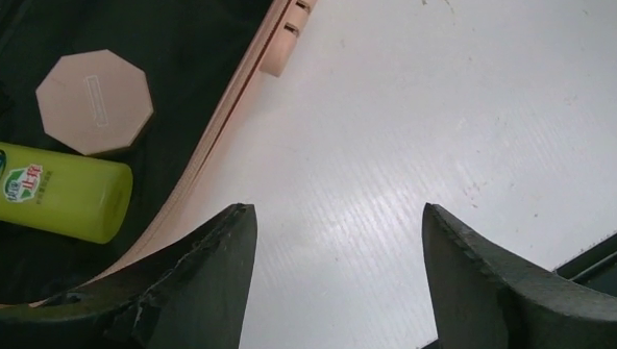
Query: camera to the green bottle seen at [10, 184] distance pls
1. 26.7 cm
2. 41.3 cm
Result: 1.
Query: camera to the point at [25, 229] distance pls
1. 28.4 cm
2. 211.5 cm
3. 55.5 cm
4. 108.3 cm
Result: 1.
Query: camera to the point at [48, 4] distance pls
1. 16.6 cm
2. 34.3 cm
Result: 2.
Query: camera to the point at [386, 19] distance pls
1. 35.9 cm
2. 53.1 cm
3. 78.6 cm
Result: 1.
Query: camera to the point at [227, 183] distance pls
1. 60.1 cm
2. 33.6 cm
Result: 2.
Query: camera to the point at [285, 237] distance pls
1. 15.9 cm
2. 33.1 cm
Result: 2.
